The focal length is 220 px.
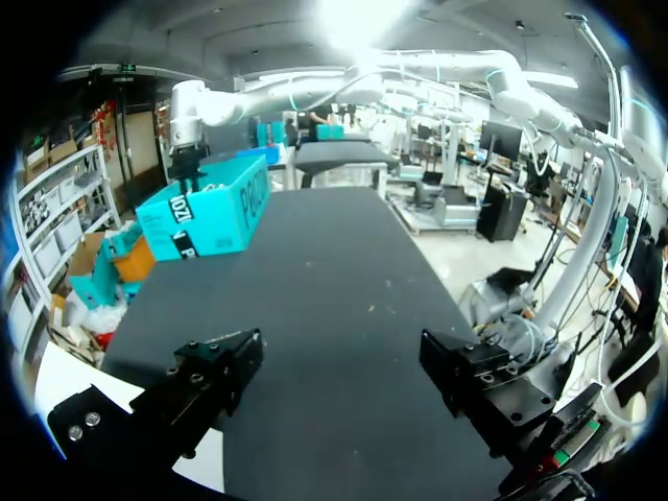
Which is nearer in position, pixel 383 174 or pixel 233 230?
pixel 233 230

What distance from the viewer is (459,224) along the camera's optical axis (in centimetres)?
189.7

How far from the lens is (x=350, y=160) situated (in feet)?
4.41

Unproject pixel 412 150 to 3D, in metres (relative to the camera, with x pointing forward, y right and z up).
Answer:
(3.580, 1.353, 1.936)

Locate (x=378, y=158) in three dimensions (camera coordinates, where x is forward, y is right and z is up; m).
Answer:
(1.419, 0.273, 0.683)

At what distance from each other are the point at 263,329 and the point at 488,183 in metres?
2.30

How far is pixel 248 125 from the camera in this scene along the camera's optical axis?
1422mm

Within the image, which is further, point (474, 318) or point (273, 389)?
point (474, 318)

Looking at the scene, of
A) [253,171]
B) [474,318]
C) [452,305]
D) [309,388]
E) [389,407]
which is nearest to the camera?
[389,407]

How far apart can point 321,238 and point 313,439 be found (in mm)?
419

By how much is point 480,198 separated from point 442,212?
57.0cm

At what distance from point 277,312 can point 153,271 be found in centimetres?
38.2

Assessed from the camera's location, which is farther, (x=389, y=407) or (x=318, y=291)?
(x=318, y=291)

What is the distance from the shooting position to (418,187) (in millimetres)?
2326

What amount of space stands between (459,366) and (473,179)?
4250 mm

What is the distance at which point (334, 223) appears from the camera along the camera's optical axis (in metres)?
0.58

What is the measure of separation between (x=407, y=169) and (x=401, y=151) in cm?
86.0

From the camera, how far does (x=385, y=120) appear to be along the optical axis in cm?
404.9

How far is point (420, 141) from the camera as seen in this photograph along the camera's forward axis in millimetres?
3276

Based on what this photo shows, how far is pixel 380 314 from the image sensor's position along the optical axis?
1.100ft

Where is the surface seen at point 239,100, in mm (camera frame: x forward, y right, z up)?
(457, -278, 433)

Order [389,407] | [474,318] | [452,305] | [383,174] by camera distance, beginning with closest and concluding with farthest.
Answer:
[389,407], [452,305], [474,318], [383,174]

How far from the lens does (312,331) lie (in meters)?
0.31
